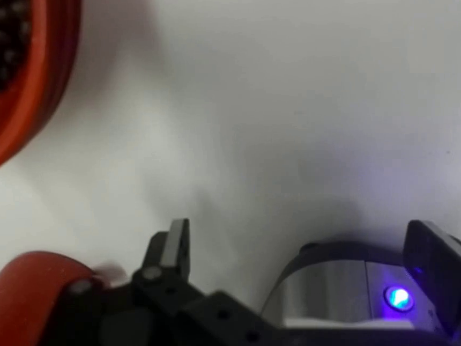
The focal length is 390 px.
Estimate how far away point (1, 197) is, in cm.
22.8
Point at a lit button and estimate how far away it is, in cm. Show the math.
Position in the image: (399, 298)
Endpoints: (392, 287), (405, 311)
Apparent size = sqrt((405 - 392)^2 + (311 - 287)^2) = 27 px
True size ≈ 1.1 cm
Distance from the camera = focal length * true size / apparent size = 390 * 1.1 / 27 = 15.9 cm
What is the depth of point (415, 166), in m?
0.165
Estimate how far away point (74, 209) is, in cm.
22.2
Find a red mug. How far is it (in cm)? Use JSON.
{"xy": [7, 313], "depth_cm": 21.0}
